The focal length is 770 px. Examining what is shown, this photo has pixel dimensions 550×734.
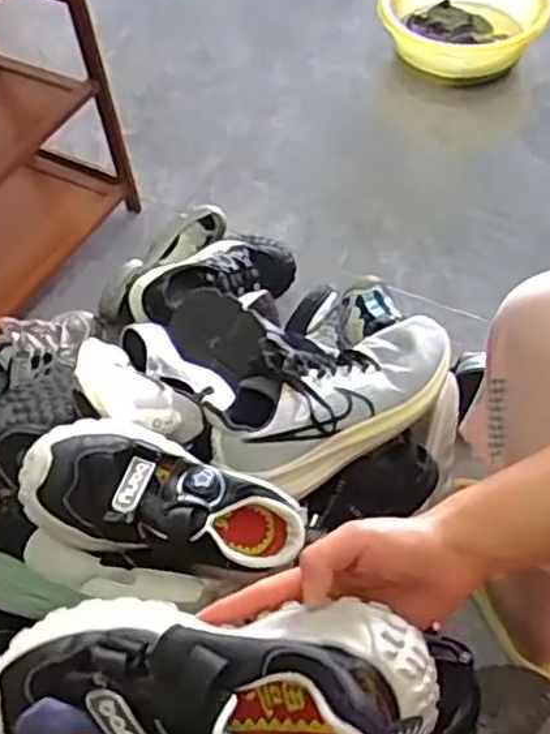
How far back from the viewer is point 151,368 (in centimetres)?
84.2

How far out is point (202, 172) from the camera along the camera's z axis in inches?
48.89

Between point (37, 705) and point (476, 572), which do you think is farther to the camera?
point (476, 572)

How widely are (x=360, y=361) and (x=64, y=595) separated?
34.2cm

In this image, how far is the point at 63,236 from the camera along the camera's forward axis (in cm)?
114.5

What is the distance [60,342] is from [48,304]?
170mm

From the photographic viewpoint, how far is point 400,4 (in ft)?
4.542

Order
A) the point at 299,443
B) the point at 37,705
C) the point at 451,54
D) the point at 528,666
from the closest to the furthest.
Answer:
1. the point at 37,705
2. the point at 299,443
3. the point at 528,666
4. the point at 451,54

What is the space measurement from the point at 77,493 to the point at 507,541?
0.312 metres

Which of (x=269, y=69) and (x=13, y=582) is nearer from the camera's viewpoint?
(x=13, y=582)

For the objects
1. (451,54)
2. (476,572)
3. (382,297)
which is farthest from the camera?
(451,54)

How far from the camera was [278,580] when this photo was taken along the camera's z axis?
16.82 inches

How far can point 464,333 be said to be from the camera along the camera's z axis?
40.83 inches

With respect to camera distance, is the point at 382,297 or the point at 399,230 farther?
the point at 399,230

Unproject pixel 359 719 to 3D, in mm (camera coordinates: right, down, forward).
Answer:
(39, 161, 343)

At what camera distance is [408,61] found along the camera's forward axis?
51.35 inches

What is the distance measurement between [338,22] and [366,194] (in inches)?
18.04

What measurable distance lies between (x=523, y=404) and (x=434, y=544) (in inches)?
5.49

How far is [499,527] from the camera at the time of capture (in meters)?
0.422

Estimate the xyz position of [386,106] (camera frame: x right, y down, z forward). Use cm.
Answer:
(18.9, -44.0, 131.7)

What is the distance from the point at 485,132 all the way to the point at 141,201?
0.581 m

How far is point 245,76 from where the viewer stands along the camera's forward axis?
1.371m

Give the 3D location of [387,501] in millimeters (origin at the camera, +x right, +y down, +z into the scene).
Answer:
(105, 125, 706)
